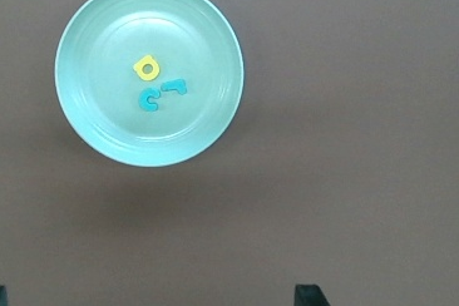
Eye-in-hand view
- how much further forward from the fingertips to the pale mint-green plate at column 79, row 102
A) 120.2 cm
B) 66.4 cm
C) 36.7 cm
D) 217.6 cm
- C) 36.7 cm
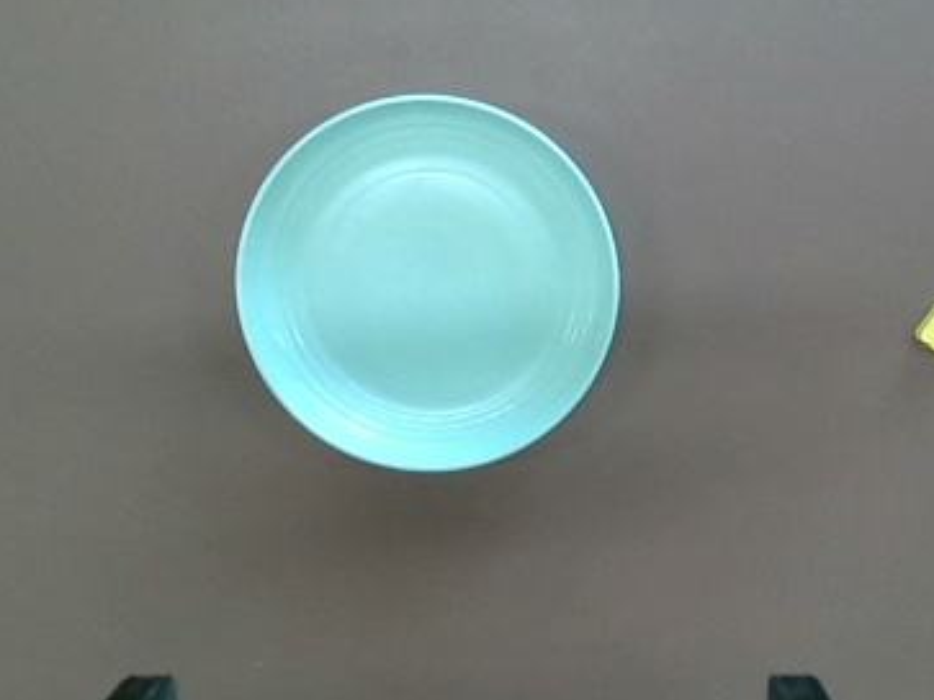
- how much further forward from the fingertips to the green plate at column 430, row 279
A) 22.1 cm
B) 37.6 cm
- B) 37.6 cm
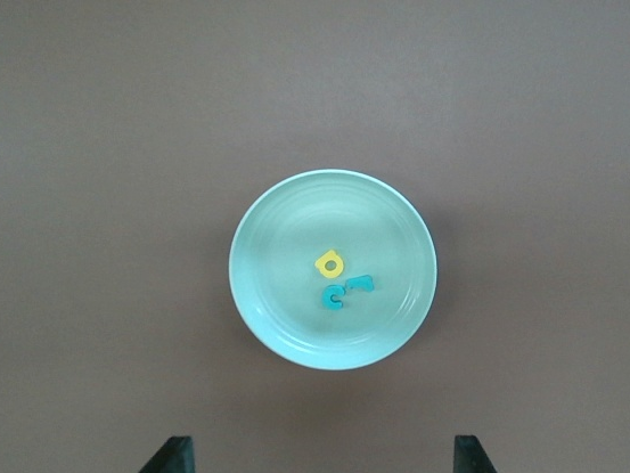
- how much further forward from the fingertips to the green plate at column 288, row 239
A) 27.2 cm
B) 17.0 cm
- A) 27.2 cm
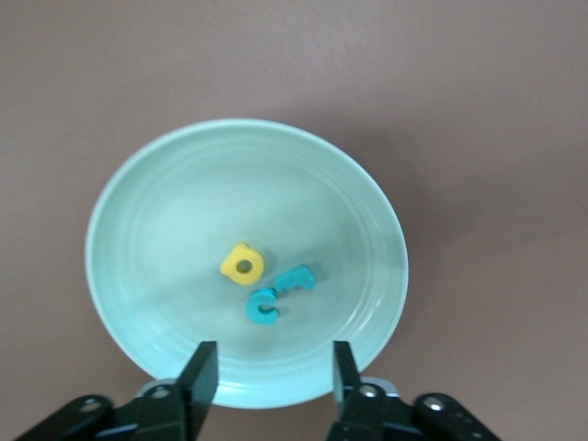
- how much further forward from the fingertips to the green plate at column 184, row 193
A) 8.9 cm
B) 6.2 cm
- B) 6.2 cm
